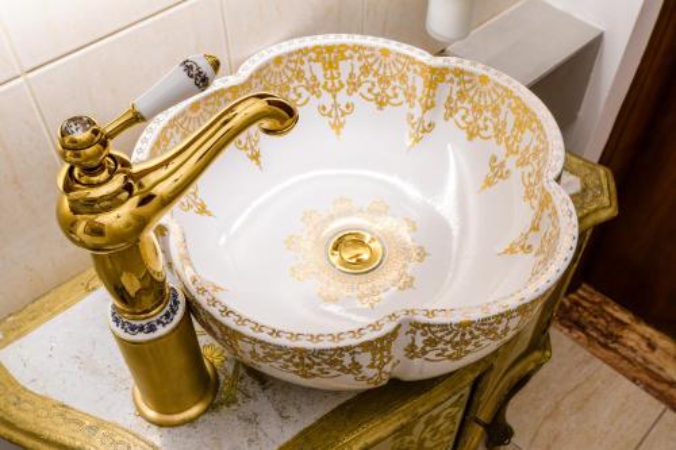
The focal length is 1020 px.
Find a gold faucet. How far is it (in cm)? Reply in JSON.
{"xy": [130, 242], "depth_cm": 84.9}
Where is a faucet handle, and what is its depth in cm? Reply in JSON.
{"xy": [145, 107], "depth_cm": 84.0}
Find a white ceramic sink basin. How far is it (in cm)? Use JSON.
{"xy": [371, 214], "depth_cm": 114.7}
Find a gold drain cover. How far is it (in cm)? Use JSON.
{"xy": [356, 252], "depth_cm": 110.9}
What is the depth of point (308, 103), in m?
1.17
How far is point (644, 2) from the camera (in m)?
1.41
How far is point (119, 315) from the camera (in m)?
0.92
